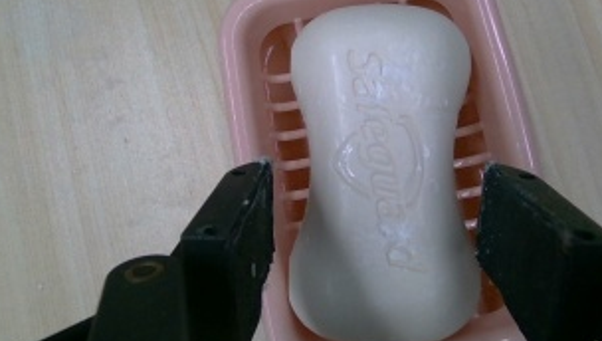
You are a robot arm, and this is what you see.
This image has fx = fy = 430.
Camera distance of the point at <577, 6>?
Approximately 15.3 centimetres
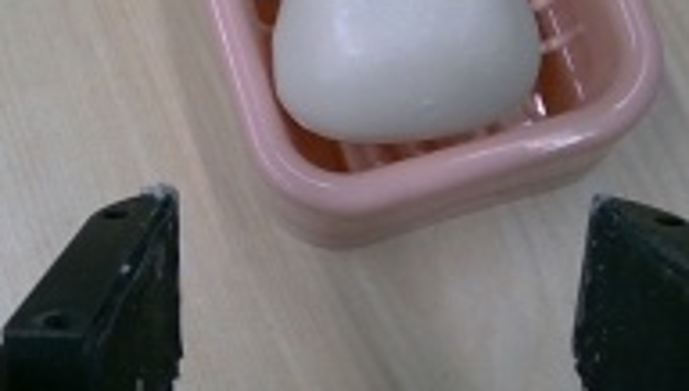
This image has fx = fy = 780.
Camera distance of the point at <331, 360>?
Approximately 17.5 centimetres
